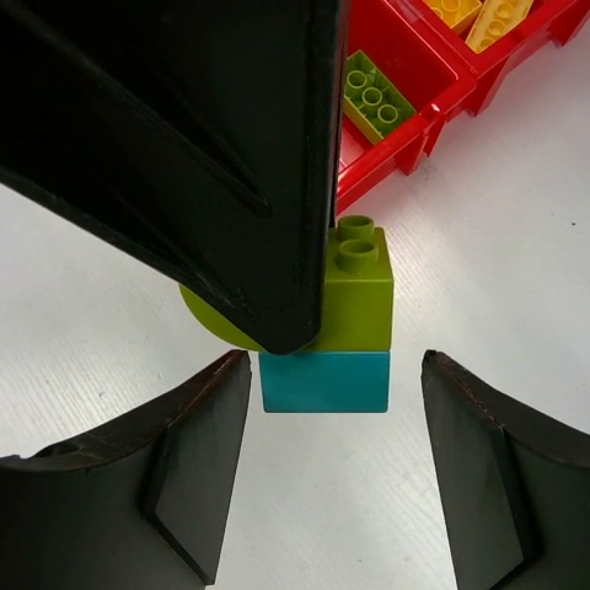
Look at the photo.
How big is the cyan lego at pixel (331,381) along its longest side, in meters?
0.031 m.
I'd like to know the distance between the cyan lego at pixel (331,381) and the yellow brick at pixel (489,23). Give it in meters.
0.325 m.
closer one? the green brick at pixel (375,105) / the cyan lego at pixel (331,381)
The cyan lego.
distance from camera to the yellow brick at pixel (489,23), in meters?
0.339 m.
